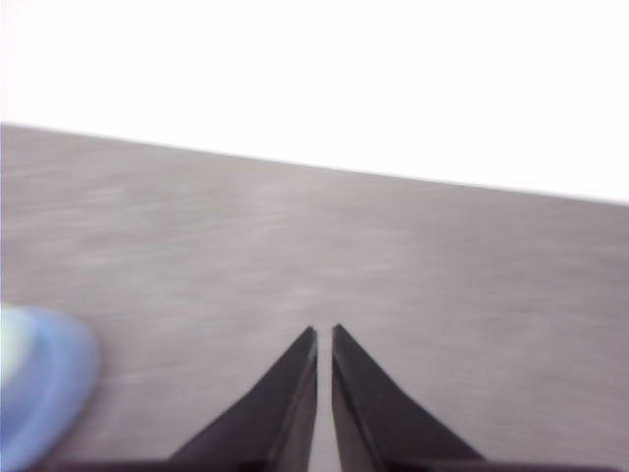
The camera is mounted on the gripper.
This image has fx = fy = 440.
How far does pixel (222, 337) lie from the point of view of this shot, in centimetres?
41.1 centimetres.
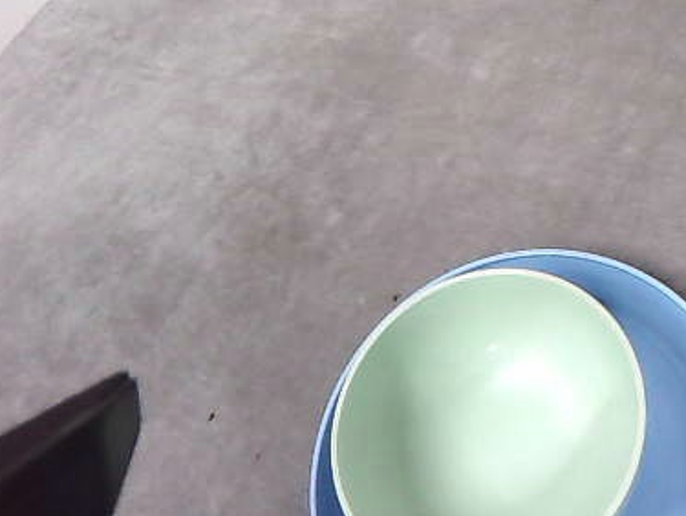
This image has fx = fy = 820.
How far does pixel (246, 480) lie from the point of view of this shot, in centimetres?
45.1 centimetres.
